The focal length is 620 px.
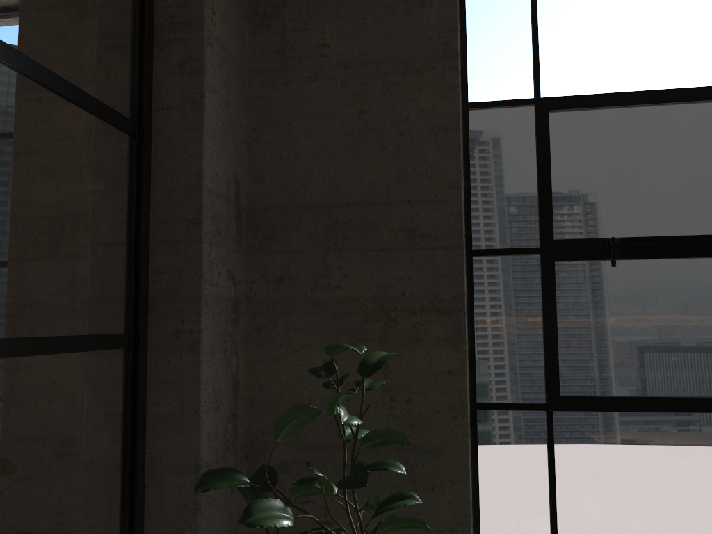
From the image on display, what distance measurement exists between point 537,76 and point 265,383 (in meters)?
1.71

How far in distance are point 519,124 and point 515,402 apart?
114 centimetres

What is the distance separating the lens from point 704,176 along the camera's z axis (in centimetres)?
243

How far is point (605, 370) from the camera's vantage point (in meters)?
2.43

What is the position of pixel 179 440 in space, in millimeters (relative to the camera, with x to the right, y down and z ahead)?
(-622, 609, 2166)

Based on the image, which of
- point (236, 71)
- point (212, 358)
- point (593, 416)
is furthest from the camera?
point (236, 71)

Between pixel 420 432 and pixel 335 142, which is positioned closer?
pixel 420 432

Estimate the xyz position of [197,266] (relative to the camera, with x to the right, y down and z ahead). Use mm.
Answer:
(-570, -1, 2211)

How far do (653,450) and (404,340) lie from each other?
3.42 feet

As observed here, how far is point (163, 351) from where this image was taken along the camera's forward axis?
2.20 meters

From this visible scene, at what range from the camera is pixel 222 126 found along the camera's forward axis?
2422mm

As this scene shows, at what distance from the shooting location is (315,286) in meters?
2.58

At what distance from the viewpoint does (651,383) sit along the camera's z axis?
7.87 feet

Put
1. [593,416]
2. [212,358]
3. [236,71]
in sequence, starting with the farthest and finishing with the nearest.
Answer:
[236,71] > [593,416] > [212,358]

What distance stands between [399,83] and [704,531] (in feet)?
6.95

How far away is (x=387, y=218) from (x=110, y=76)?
116 cm

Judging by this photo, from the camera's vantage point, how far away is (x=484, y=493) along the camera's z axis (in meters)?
2.47

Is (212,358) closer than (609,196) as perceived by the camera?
Yes

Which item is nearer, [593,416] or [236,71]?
[593,416]

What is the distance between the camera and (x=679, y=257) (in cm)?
241

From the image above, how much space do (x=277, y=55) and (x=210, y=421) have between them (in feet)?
5.13

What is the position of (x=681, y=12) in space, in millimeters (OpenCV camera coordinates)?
(1321, -1034, 2501)

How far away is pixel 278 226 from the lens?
2630mm
